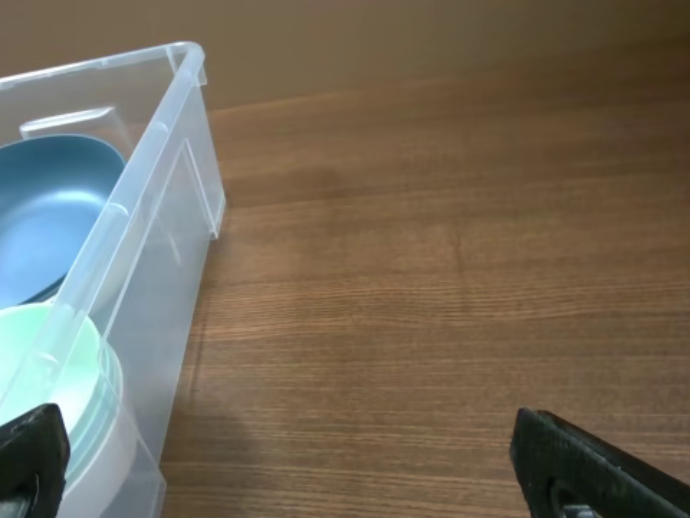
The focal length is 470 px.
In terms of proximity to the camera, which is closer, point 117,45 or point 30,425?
point 30,425

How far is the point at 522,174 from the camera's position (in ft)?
1.282

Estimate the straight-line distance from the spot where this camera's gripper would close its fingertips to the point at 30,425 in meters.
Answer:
0.050

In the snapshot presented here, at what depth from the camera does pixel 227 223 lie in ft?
1.298

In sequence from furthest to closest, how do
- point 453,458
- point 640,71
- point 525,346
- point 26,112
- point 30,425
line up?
point 640,71 → point 26,112 → point 525,346 → point 453,458 → point 30,425

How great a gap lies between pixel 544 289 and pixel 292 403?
0.170 m

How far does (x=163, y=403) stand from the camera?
0.256 m

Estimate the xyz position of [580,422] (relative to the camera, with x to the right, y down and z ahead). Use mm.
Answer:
(114, 80, 239)

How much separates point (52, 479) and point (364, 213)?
31.5 cm

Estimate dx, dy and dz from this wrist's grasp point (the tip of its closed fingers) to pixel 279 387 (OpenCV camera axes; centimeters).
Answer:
(-3.0, 4.1, 17.6)

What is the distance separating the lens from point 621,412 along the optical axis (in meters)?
0.240

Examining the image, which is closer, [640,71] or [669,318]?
[669,318]

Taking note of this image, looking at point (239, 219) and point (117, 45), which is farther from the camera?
point (117, 45)

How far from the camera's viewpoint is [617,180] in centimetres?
37.0

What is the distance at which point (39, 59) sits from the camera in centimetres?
54.1

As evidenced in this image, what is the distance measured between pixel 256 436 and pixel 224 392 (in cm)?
3.7

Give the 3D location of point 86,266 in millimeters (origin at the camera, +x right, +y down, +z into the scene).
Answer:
(-100, 3, 171)

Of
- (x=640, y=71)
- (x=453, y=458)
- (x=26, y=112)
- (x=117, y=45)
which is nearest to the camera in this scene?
(x=453, y=458)

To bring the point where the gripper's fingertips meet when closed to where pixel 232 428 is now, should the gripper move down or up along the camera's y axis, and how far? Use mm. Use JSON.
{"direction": "down", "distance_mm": 60}

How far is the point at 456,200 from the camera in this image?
0.377 m

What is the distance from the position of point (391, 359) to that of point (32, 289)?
0.265 metres

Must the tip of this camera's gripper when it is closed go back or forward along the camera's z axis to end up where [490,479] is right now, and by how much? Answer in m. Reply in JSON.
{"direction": "forward", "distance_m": 0.128}

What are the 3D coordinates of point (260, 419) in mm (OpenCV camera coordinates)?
(-47, 90, 257)

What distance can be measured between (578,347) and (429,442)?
0.101 meters

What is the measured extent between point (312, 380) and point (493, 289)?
129mm

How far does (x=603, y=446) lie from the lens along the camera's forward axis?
0.256 feet

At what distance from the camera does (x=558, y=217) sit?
0.348 meters
